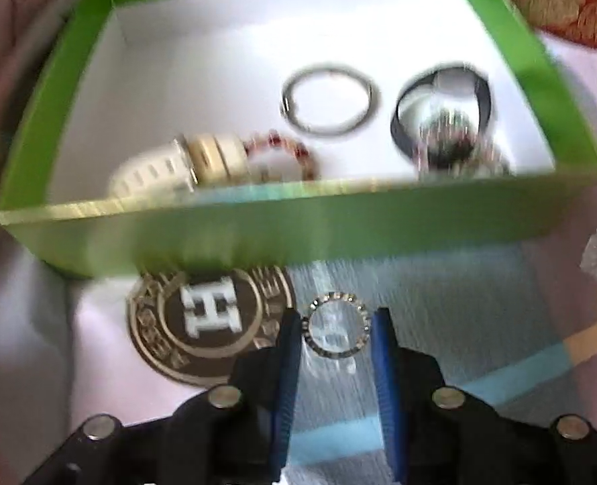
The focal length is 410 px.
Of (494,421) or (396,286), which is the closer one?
(494,421)

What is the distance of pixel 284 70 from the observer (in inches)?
10.45

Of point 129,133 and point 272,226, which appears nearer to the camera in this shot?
point 272,226

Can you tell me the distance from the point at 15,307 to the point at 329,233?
0.518 ft

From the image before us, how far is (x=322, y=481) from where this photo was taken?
156 mm

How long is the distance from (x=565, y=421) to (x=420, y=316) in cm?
12.9

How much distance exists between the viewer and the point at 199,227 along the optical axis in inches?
6.26

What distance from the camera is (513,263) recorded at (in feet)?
0.663

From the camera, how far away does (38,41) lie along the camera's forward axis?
17.4 centimetres

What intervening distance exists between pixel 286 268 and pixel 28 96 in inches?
6.62

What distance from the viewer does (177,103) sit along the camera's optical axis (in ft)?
0.832

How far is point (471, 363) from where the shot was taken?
0.179 m

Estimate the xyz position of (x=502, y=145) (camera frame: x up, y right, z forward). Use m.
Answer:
(0.060, 0.128, 0.231)

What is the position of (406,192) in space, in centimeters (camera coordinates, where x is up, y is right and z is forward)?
(1.9, 4.0, 14.9)

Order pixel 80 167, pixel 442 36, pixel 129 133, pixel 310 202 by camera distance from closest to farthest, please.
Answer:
pixel 310 202
pixel 80 167
pixel 129 133
pixel 442 36

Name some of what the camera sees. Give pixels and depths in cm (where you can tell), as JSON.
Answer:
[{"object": "silver bangle", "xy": [328, 101]}, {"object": "small sparkly bracelet", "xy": [335, 307]}, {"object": "red bead bracelet", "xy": [278, 151]}, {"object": "black band", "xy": [442, 104]}, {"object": "white watch", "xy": [174, 172], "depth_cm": 16.0}, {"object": "green box", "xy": [267, 219], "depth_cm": 15.8}]

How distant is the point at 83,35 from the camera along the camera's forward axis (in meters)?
0.210

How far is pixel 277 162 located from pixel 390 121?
0.233 ft
